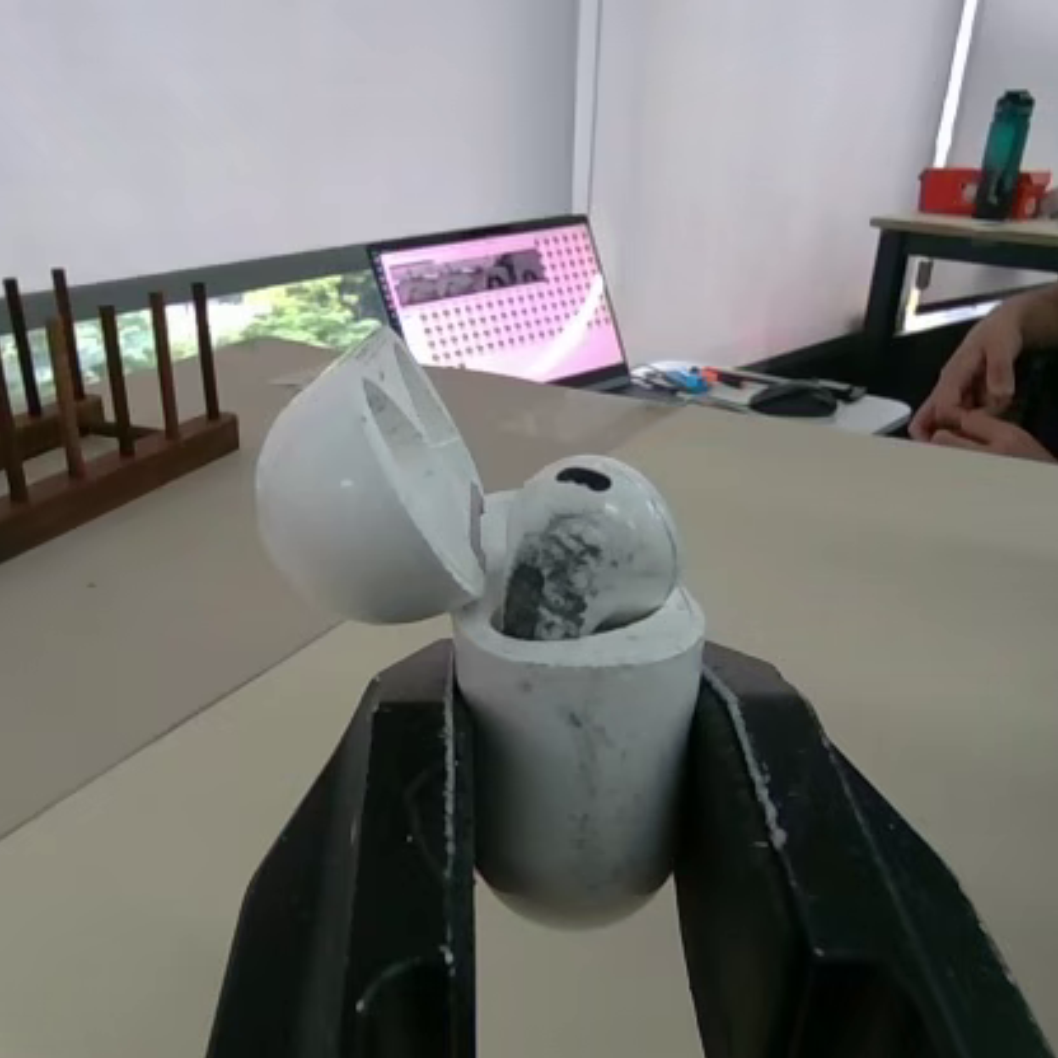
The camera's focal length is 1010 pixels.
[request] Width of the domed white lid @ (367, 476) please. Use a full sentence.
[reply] Side to side, the width of the domed white lid @ (367, 476) is about 0.018 m.
